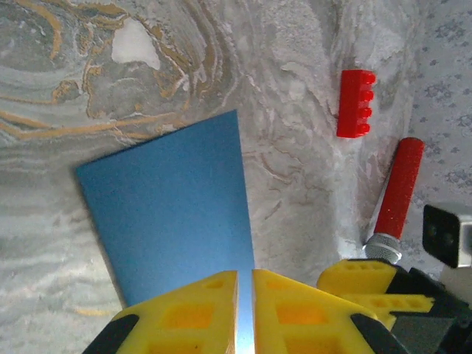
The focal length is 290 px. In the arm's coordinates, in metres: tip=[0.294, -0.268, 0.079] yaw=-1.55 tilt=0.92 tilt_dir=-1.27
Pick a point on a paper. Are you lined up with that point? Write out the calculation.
Paper: at (169, 199)
Where the gripper would land if lowered straight down: (135, 235)
Gap right in the picture ≈ 0.020 m
Gap up in the picture ≈ 0.013 m
Picture right, in the arm's axes = (cos(yaw), sin(yaw)) = (cos(-1.55), sin(-1.55)) = (0.021, -1.000)
Picture up, in the arm's axes = (-sin(yaw), cos(yaw)) = (1.000, 0.021)
Move = gap right × picture right + gap up × picture up = 0.020 × (0.021, -1.000) + 0.013 × (1.000, 0.021) = (0.013, -0.020) m
New position = tip + move = (0.294, -0.268) + (0.013, -0.020) = (0.307, -0.288) m
Length of the move = √(0.013² + (-0.020)²) = 0.024 m
Lined up (within 0.02 m)? 0.024 ≥ 0.02, so no
